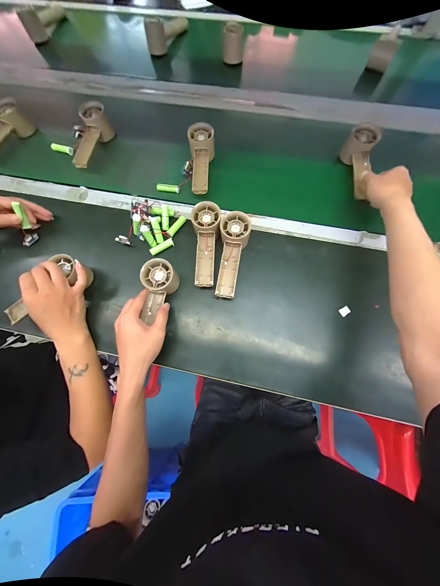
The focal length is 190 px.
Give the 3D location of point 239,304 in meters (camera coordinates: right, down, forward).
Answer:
(0.037, 0.022, 0.366)

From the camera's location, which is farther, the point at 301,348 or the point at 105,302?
the point at 105,302

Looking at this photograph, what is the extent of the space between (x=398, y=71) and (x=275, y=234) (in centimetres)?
82.4

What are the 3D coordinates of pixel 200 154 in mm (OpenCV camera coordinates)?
(-44, -314, 431)

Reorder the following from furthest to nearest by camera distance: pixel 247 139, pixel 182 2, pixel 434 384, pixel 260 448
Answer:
pixel 182 2 → pixel 247 139 → pixel 260 448 → pixel 434 384

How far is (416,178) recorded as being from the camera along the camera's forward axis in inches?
52.06

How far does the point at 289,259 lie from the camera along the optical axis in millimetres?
393

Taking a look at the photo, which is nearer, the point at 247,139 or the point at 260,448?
the point at 260,448

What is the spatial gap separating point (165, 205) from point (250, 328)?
11.93 inches

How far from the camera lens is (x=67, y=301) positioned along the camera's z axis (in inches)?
13.02

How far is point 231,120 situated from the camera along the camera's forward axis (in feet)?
1.772

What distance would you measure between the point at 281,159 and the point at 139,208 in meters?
0.406

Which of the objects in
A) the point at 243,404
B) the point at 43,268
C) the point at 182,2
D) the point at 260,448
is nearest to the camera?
the point at 43,268

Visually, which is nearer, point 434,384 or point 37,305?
point 434,384

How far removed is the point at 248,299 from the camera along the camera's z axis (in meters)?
0.369

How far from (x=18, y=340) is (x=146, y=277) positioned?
474 mm

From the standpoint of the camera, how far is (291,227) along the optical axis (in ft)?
1.331

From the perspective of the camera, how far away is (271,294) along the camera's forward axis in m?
0.374

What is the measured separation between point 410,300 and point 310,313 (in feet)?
0.454

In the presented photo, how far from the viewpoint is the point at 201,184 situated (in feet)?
1.367

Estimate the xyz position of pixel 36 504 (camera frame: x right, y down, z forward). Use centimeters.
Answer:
(-90.6, 104.7, 94.1)

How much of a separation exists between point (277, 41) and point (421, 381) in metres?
1.005

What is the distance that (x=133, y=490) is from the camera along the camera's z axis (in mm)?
284
